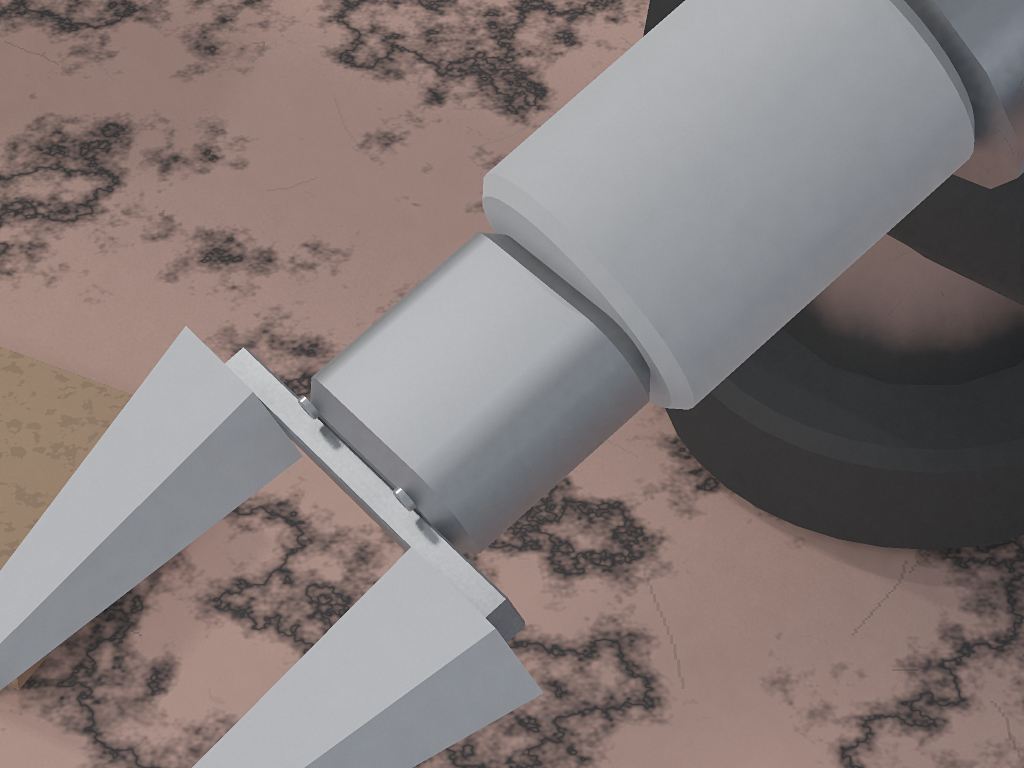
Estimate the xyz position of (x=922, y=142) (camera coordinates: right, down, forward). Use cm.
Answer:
(7.5, -4.4, 53.3)

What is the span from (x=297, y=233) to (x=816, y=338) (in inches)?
6.73

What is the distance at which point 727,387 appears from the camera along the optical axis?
733 mm

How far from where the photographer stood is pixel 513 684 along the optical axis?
502mm

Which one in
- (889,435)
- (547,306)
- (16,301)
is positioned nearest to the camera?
(547,306)

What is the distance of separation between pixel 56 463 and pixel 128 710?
0.220 feet

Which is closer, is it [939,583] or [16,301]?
[939,583]

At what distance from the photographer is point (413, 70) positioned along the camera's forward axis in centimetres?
88.9

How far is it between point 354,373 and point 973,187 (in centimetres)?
18.2

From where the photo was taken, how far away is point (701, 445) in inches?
29.54

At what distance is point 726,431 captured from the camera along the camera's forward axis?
28.99 inches

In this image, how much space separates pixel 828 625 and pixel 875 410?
55mm

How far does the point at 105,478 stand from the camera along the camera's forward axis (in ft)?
1.818

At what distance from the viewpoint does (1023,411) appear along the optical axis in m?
0.724

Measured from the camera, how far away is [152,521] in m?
0.550

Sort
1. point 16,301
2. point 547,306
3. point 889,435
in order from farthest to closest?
point 16,301 > point 889,435 > point 547,306

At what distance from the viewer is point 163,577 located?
730mm

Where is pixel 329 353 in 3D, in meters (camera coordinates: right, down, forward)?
(-0.050, -0.008, 0.793)

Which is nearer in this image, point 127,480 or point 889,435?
point 127,480

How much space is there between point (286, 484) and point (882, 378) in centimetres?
15.6

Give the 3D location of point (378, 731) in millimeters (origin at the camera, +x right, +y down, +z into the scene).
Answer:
(-23, 59, 496)

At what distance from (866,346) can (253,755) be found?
0.896 feet
